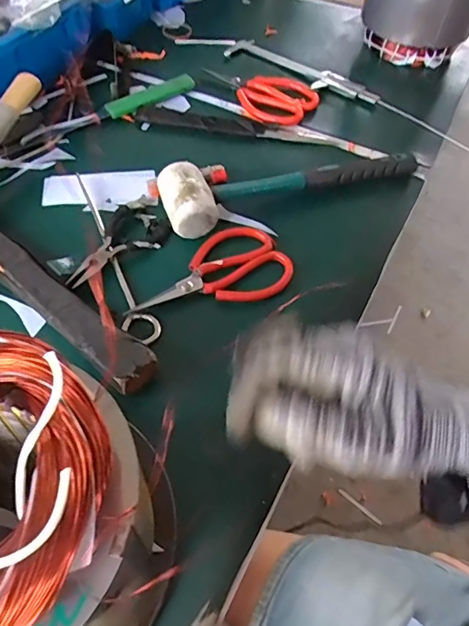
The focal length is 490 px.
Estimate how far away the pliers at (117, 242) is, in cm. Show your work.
Edge pixels: (132, 208), (73, 290)
True size across the view ~ 10.0 cm
Size in pixels = sqrt((132 - 73)**2 + (290 - 208)**2) = 101 px
Depth = focal length * true size / size in pixels = 490 * 10.0 / 101 = 48.5 cm
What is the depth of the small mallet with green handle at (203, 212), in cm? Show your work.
Edge pixels: (157, 180), (415, 171)
True size across the view ~ 27.9 cm
Size in pixels = sqrt((415 - 157)**2 + (180 - 171)**2) = 258 px
Depth = focal length * true size / size in pixels = 490 * 27.9 / 258 = 53.0 cm
